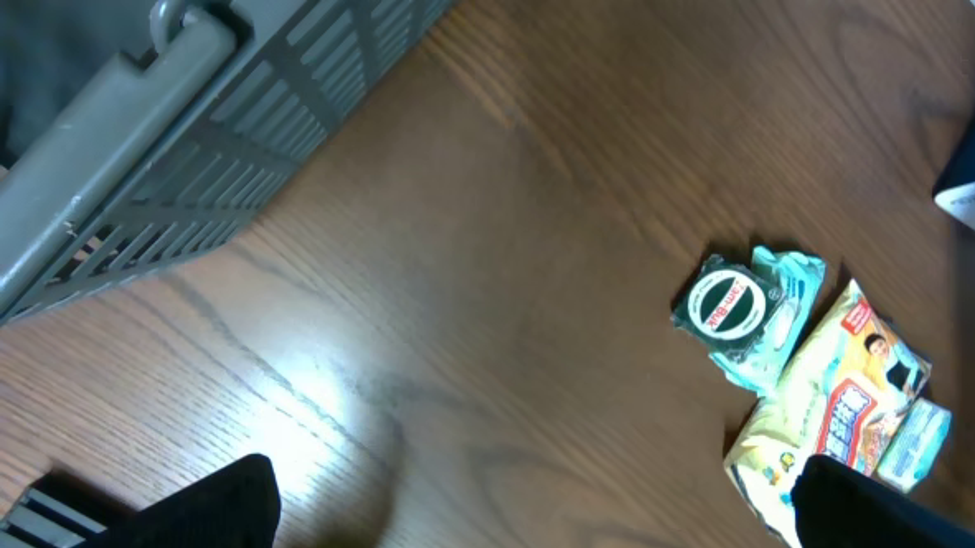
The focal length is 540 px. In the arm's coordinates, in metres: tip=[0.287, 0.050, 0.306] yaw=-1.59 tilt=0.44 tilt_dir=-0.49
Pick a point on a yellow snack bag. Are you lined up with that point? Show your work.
Yellow snack bag: pixel (852, 380)
Spot straight below the gripper: (442, 314)
Error right in the picture ≈ 0.328 m
Error up in the picture ≈ -0.054 m
Picture right, in the arm's axes = (cos(yaw), sin(yaw)) = (cos(-1.59), sin(-1.59)) = (-0.019, -1.000)
Picture up, in the arm's axes = (-sin(yaw), cos(yaw)) = (1.000, -0.019)
Move = error right × picture right + error up × picture up = 0.328 × (-0.019, -1.000) + (-0.054) × (1.000, -0.019) = (-0.060, -0.327) m
Goal = tip + move = (0.287, 0.050) + (-0.060, -0.327) = (0.227, -0.277) m
Distance to move = √((-0.060)² + (-0.327)²) = 0.332 m
Lined up (within 0.02 m)? 0.332 ≥ 0.02, so no
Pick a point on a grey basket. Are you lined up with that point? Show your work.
Grey basket: pixel (155, 187)
Spot straight below the gripper: (442, 314)
Error right in the picture ≈ -0.106 m
Error up in the picture ≈ 0.065 m
Picture right, in the arm's axes = (cos(yaw), sin(yaw)) = (cos(-1.59), sin(-1.59)) = (-0.019, -1.000)
Picture up, in the arm's axes = (-sin(yaw), cos(yaw)) = (1.000, -0.019)
Move = error right × picture right + error up × picture up = -0.106 × (-0.019, -1.000) + 0.065 × (1.000, -0.019) = (0.067, 0.105) m
Goal = tip + move = (0.287, 0.050) + (0.067, 0.105) = (0.354, 0.155) m
Distance to move = √(0.067² + 0.105²) = 0.125 m
Lined up (within 0.02 m)? 0.125 ≥ 0.02, so no
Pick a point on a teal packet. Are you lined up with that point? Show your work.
Teal packet: pixel (789, 269)
Spot straight below the gripper: (442, 314)
Error right in the picture ≈ 0.268 m
Error up in the picture ≈ 0.036 m
Picture right, in the arm's axes = (cos(yaw), sin(yaw)) = (cos(-1.59), sin(-1.59)) = (-0.019, -1.000)
Picture up, in the arm's axes = (-sin(yaw), cos(yaw)) = (1.000, -0.019)
Move = error right × picture right + error up × picture up = 0.268 × (-0.019, -1.000) + 0.036 × (1.000, -0.019) = (0.031, -0.269) m
Goal = tip + move = (0.287, 0.050) + (0.031, -0.269) = (0.318, -0.219) m
Distance to move = √(0.031² + (-0.269)²) = 0.271 m
Lined up (within 0.02 m)? 0.271 ≥ 0.02, so no
